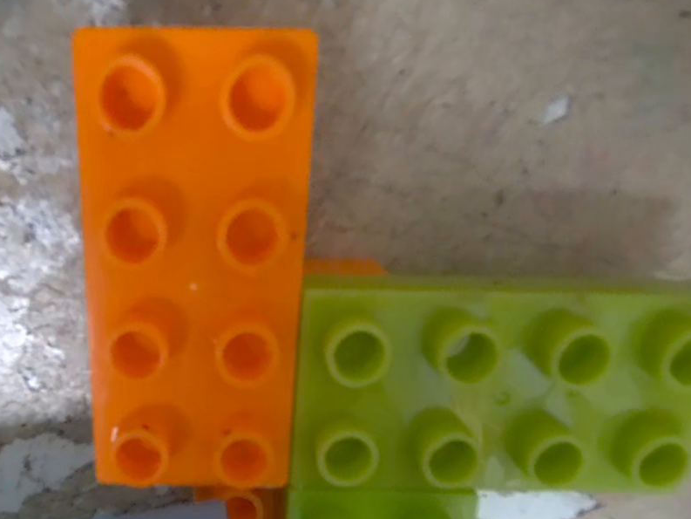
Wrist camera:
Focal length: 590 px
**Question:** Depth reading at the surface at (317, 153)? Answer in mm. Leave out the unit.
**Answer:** 103

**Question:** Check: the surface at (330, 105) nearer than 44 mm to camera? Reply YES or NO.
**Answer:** NO

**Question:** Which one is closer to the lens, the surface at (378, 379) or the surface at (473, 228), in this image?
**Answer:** surface at (378, 379)

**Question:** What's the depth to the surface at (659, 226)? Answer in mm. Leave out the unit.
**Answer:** 119

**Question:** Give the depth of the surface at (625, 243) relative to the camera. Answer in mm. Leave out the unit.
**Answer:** 119

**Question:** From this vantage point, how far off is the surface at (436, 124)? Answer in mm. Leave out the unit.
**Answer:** 106

